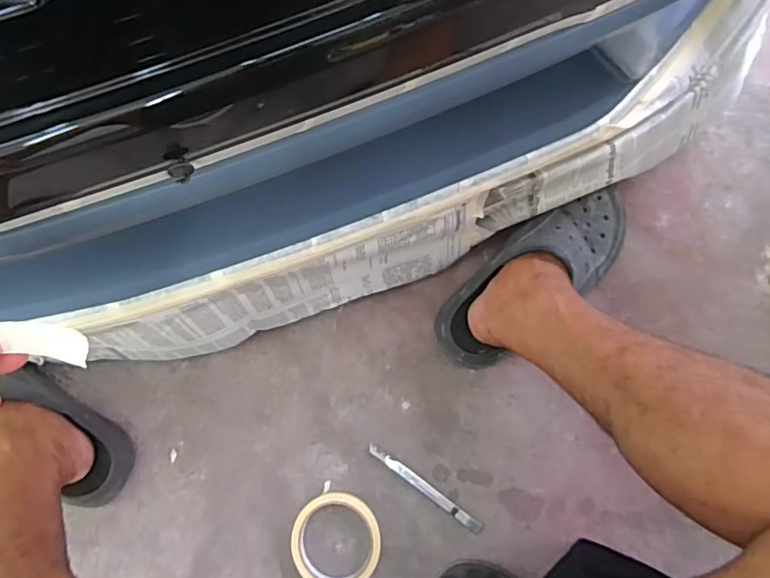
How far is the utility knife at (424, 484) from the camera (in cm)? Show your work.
Edge pixels: (369, 446), (481, 531)
Physical span across the view ≈ 16.0 cm
Span in pixels = √((481 − 369)² + (531 − 446)²) = 141 px
Focal length ≈ 540 px
Depth = focal length × physical span / span in pixels = 540 × 16.0 / 141 = 61.3 cm
